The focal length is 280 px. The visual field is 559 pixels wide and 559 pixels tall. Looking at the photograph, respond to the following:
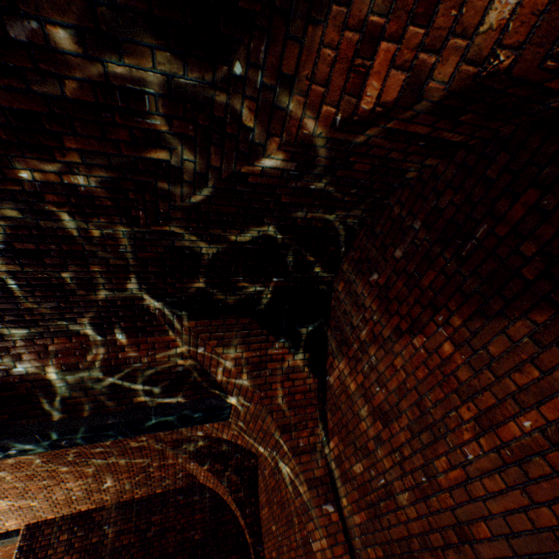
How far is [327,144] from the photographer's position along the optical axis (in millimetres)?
1741

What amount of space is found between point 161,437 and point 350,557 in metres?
3.79

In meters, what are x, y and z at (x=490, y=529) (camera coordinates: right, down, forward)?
(1.29, 1.53, 1.71)

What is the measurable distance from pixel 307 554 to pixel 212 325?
393cm

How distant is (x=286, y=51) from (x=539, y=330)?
6.48 feet

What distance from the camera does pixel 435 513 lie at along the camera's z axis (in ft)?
6.81

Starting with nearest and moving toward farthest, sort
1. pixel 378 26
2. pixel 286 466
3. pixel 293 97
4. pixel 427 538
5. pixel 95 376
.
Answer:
pixel 378 26, pixel 293 97, pixel 427 538, pixel 95 376, pixel 286 466

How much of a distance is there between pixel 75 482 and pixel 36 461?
1.50m

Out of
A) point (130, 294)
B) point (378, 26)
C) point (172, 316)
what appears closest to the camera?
point (378, 26)

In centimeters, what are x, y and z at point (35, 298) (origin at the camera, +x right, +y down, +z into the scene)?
(-221, 17, 254)

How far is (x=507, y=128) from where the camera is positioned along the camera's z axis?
1.60 m

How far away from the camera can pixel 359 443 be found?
9.70 feet

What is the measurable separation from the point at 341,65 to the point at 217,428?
5143mm

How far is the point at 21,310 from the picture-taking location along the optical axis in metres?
2.58

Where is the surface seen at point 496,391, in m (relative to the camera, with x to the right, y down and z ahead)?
(1.29, 0.67, 1.67)

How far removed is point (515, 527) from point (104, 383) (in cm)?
387

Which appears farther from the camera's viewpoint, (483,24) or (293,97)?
(293,97)

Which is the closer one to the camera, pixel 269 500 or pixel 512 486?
pixel 512 486

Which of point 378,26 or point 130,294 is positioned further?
point 130,294

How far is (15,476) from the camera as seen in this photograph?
502cm

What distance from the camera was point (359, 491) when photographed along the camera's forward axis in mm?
2961

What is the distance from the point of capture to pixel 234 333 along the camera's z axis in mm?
3367

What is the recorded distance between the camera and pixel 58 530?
6.08 metres
